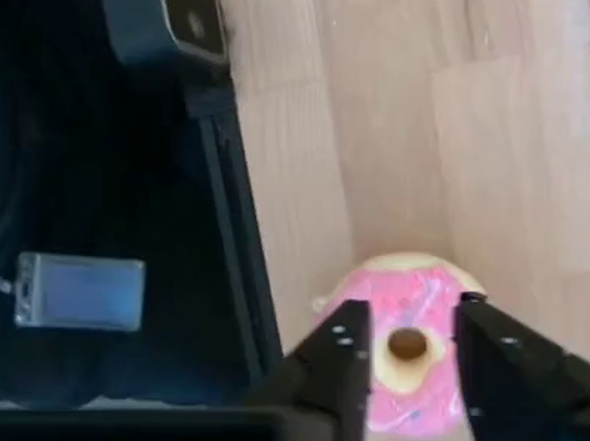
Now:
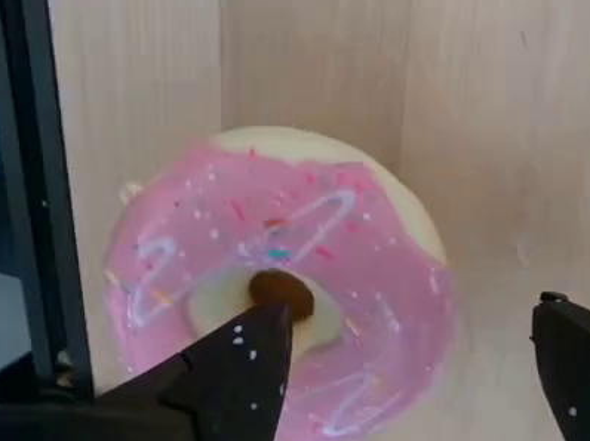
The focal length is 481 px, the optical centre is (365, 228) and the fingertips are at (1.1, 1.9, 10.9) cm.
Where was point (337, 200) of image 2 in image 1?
[431, 284]
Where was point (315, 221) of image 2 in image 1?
[423, 297]
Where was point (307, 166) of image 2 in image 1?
[413, 270]
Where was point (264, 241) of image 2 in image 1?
[400, 312]
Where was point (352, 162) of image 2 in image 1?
[435, 264]
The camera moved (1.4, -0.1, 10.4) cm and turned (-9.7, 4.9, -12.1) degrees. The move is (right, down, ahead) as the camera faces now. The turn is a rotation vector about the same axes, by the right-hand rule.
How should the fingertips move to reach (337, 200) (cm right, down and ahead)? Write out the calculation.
Same point in image 1: (431, 284)
Lens distortion: small
Corrected for the turn = (431, 284) rotated by (9.7, -4.9, 12.1) degrees = (385, 211)
Shift in x = 385 − 337 = 48 px
Pixels from centre = 385 − 365 = 20 px
Depth = (focal length × move right − pixels from centre × move ahead) / shift = (481 × 1.4 − 20 × 10.4) / 48 = (673.4 − 208) / 48 = 465.4 / 48 = 9.7 cm
Right of the camera = (x − centre x) × depth / focal length = (337 − 365) × 9.7 / 481 = -0.6 cm
Down from the camera = (y − centre y) × depth / focal length = (200 − 228) × 9.7 / 481 = -0.6 cm
Offset = (right, down, depth) − fingertips = (-0.6, -0.6, 9.7) − (1.1, 1.9, 10.9) = (-1.7, -2.5, -1.2) cm
Between the fingers? no
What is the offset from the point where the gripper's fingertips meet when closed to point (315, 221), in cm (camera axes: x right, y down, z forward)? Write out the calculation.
Same point in image 1: (423, 297)
Lens distortion: small
Corrected for the turn = (423, 297) rotated by (9.7, -4.9, 12.1) degrees = (374, 222)
Shift in x = 374 − 315 = 59 px
Pixels from centre = 374 − 365 = 9 px
Depth = (focal length × move right − pixels from centre × move ahead) / shift = (481 × 1.4 − 9 × 10.4) / 59 = (673.4 − 93.6) / 59 = 579.8 / 59 = 9.8 cm
Right of the camera = (x − centre x) × depth / focal length = (315 − 365) × 9.8 / 481 = -1.0 cm
Down from the camera = (y − centre y) × depth / focal length = (221 − 228) × 9.8 / 481 = -0.1 cm
Offset = (right, down, depth) − fingertips = (-1.0, -0.1, 9.8) − (1.1, 1.9, 10.9) = (-2.1, -2.0, -1.1) cm
Between the fingers? no
